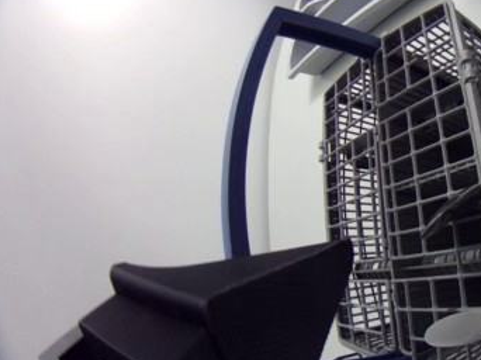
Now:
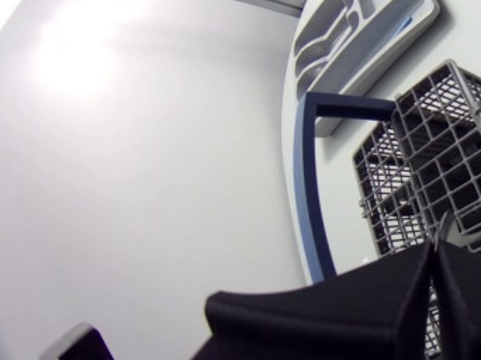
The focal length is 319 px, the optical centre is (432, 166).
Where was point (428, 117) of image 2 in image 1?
[409, 61]
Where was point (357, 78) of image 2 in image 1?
[356, 17]
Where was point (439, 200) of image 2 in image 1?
[401, 158]
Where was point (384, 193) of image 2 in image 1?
[346, 138]
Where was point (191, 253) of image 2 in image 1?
[159, 173]
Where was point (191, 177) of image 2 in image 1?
[175, 96]
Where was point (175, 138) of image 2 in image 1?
[167, 53]
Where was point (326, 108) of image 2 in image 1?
[295, 29]
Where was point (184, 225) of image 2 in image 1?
[158, 143]
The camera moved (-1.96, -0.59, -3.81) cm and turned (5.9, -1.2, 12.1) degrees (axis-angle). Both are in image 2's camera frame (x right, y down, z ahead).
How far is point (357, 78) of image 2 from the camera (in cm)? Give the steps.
Same point in image 1: (356, 17)
Lens distortion: too large to triangulate
Depth ≈ 45.2 cm
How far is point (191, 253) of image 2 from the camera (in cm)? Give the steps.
Same point in image 1: (159, 173)
Lens distortion: too large to triangulate
Depth ≈ 51.1 cm
